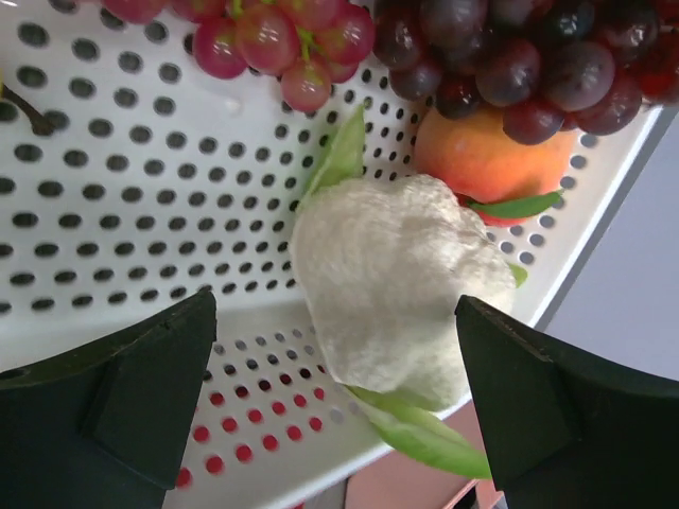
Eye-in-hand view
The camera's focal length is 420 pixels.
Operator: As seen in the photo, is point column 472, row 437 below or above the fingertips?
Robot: below
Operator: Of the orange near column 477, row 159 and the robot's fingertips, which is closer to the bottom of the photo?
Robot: the robot's fingertips
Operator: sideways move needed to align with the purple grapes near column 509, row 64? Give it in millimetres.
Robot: right: 59 millimeters
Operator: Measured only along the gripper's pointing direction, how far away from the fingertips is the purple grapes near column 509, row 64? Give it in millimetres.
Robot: around 55 millimeters
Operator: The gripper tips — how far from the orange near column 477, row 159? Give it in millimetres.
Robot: around 91 millimeters
